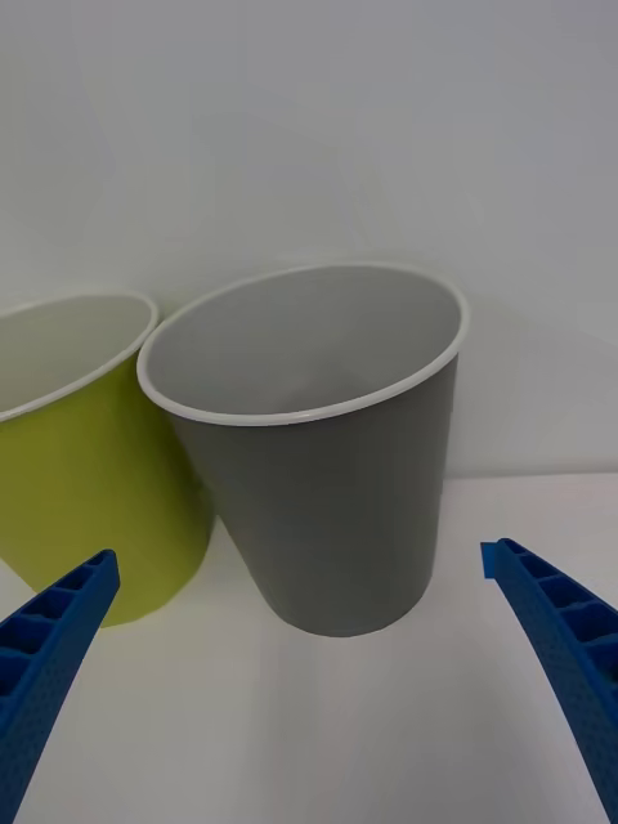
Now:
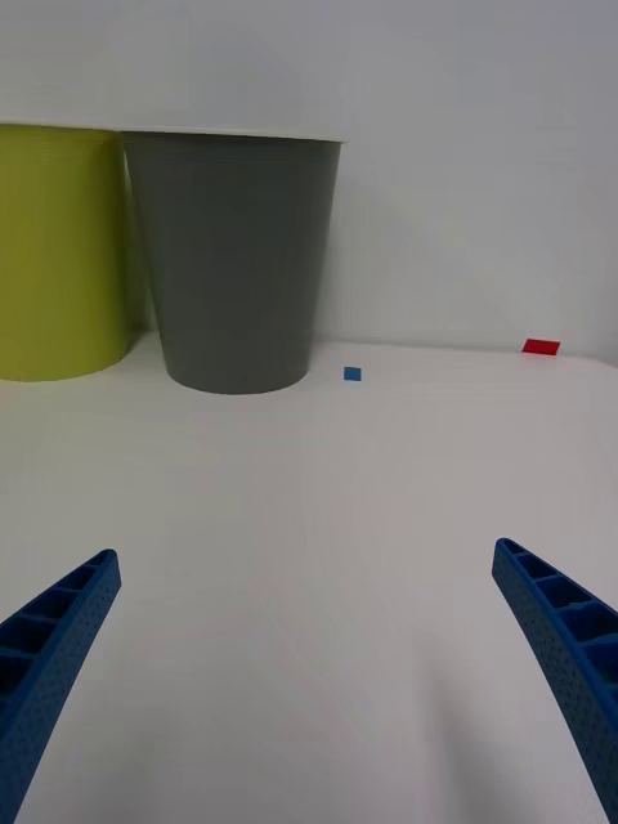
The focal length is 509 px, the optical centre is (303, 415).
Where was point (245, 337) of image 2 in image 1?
[355, 588]
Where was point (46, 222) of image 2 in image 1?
[79, 494]
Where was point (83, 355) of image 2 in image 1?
[159, 588]
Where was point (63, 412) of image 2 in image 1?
[149, 701]
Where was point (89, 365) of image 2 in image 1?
[169, 591]
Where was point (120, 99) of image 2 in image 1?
[140, 252]
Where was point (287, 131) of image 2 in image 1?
[368, 250]
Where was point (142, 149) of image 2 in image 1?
[176, 423]
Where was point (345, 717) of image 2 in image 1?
out of view
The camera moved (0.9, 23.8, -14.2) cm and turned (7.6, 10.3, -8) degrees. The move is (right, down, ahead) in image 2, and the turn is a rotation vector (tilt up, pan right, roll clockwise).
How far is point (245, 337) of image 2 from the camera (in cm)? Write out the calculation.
Same point in image 1: (355, 588)
Lens distortion: small
Without the rotation = (355, 588) rotated by (-7.6, -10.3, 8) degrees = (233, 667)
Disparity in y = 667 - 337 = 330 px
Pixels from centre = 667 - 415 = 252 px
Depth = (focal length · move down - pixels from centre · move ahead) / disparity = (509 · 23.8 - 252 · (-14.2)) / 330 = (12114.2 - (-3578.4)) / 330 = 15692.6 / 330 = 47.6 cm
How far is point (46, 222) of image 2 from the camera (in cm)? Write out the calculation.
Same point in image 1: (79, 494)
Lens distortion: small
Without the rotation = (79, 494) rotated by (-7.6, -10.3, 8) degrees = (-65, 534)
Disparity in y = 534 - 222 = 312 px
Pixels from centre = 534 - 415 = 119 px
Depth = (focal length · move down - pixels from centre · move ahead) / disparity = (509 · 23.8 - 119 · (-14.2)) / 312 = (12114.2 - (-1689.8)) / 312 = 13804 / 312 = 44.2 cm
